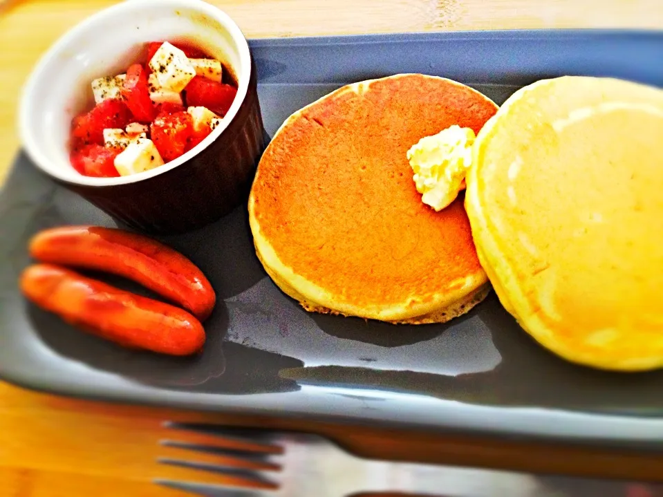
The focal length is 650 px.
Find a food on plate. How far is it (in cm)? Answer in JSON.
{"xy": [367, 204], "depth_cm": 25.8}
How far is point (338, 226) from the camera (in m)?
0.26
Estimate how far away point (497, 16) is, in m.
0.32
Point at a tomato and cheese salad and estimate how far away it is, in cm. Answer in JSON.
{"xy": [150, 112], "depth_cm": 25.3}
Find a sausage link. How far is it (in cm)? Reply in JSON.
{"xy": [128, 262], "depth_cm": 25.1}
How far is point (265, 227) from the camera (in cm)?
26.0
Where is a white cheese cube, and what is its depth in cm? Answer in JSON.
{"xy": [138, 157], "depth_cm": 23.8}
